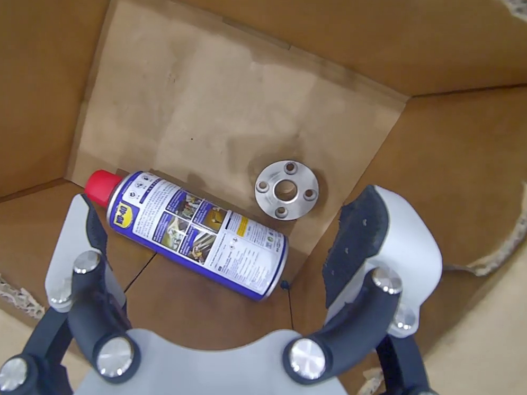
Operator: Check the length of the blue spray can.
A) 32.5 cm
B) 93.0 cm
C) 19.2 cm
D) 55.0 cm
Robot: C
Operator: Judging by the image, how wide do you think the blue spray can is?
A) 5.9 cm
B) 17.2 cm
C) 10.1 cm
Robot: A
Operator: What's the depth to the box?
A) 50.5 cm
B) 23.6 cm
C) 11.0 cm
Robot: B
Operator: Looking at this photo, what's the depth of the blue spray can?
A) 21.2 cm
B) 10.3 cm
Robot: A
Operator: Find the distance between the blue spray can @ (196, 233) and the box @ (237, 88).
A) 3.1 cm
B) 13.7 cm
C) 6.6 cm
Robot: B
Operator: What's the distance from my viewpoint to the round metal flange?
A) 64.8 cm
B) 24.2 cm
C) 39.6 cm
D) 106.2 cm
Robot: B
